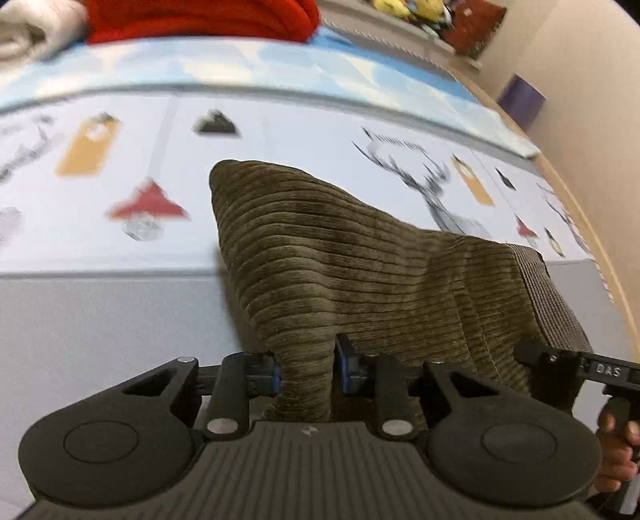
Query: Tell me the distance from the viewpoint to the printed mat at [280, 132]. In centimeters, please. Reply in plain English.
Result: The printed mat at [280, 132] lies at roughly 37.7 centimetres from the camera.
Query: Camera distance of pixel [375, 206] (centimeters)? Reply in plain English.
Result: Measured from the camera, pixel [375, 206] is 34.8 centimetres away.
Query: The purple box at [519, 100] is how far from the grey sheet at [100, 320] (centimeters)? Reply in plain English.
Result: A string stretched from the grey sheet at [100, 320] to the purple box at [519, 100] would measure 159.1 centimetres.
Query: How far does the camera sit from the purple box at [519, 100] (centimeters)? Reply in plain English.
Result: The purple box at [519, 100] appears at a camera distance of 97.0 centimetres.
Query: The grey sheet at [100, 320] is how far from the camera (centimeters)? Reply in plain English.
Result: The grey sheet at [100, 320] lies at roughly 18.3 centimetres from the camera.
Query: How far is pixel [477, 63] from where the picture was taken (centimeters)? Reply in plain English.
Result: Pixel [477, 63] lies at roughly 106.7 centimetres from the camera.
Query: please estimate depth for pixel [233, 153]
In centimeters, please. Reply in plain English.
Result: The picture puts pixel [233, 153] at a depth of 32.6 centimetres.
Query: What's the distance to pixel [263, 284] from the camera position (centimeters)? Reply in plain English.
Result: Measured from the camera, pixel [263, 284] is 13.7 centimetres away.
